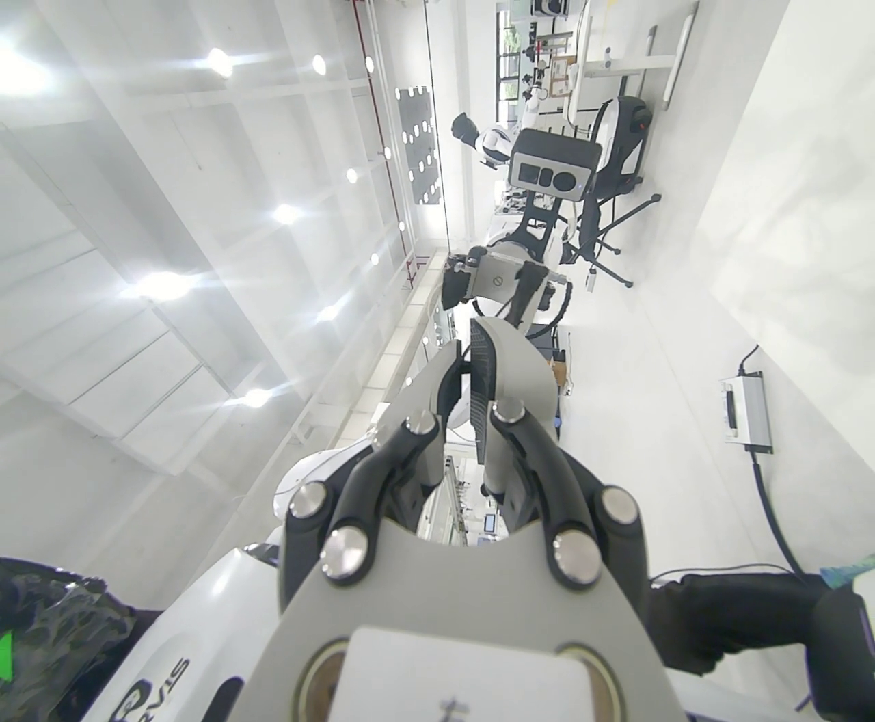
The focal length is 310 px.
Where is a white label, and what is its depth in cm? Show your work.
Position in the image: (464, 677)
Endpoints: (340, 674), (589, 674)
Apparent size = 589 − 340 = 249 px
Real size ≈ 3.6 cm
Depth = focal length × real size / apparent size = 310 × 3.6 / 249 = 4.5 cm
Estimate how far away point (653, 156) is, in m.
2.16
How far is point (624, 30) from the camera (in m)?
2.88
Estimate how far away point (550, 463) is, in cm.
7.5
